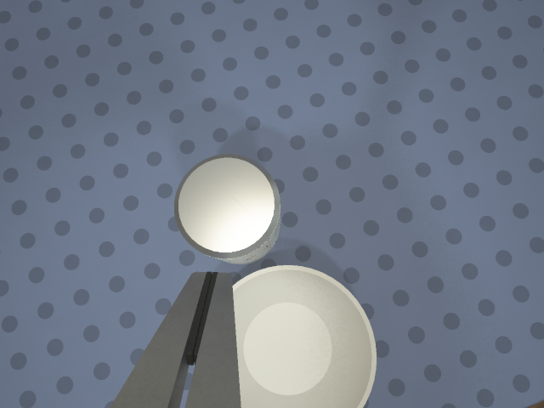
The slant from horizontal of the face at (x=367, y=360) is 51 degrees.
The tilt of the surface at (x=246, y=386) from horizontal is 43 degrees.
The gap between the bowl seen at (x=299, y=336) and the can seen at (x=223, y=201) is 10mm.
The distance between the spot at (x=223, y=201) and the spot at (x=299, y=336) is 155mm.
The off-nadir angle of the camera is 11 degrees.
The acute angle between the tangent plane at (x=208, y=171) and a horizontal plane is 0 degrees.
